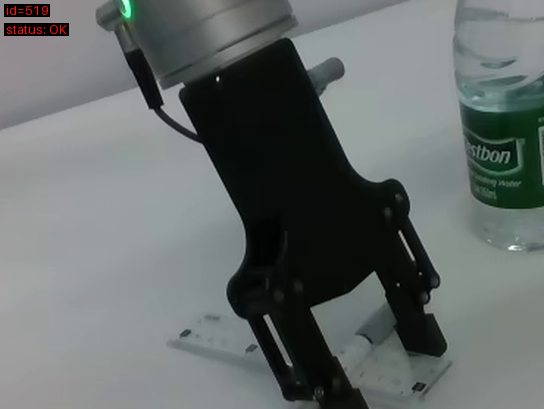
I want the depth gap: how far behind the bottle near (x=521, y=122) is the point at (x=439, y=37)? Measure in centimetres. 37.0
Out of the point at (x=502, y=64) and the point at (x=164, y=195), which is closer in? point at (x=502, y=64)
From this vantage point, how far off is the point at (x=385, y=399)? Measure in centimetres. 38.0
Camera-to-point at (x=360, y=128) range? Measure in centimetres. 64.9
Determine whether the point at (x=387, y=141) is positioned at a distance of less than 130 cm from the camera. yes
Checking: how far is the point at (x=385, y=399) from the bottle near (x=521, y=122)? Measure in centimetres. 14.6
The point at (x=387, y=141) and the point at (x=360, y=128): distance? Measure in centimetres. 3.7
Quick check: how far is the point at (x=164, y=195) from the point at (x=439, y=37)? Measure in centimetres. 30.8
